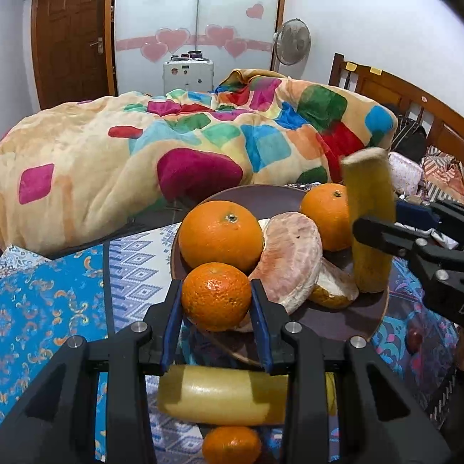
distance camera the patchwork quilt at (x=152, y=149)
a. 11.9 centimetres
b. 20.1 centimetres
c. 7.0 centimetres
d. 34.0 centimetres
d. 34.0 centimetres
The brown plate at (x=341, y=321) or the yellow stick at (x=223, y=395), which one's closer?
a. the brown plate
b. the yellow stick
b. the yellow stick
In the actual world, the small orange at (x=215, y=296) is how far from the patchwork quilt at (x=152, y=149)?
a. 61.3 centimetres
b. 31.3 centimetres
b. 31.3 centimetres
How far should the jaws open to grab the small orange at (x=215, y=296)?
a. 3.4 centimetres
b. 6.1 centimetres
a. 3.4 centimetres
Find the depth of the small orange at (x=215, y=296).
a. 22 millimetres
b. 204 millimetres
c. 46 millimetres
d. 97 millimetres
d. 97 millimetres
